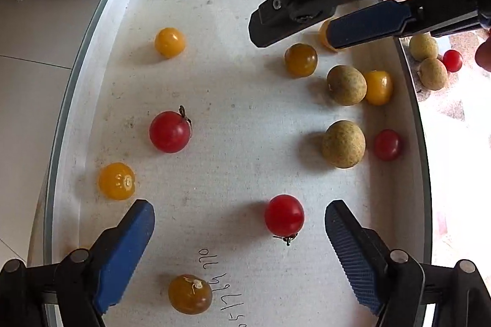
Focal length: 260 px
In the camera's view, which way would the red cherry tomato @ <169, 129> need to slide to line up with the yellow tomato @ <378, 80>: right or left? right
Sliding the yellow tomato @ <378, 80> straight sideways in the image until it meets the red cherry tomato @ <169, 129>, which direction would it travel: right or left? left
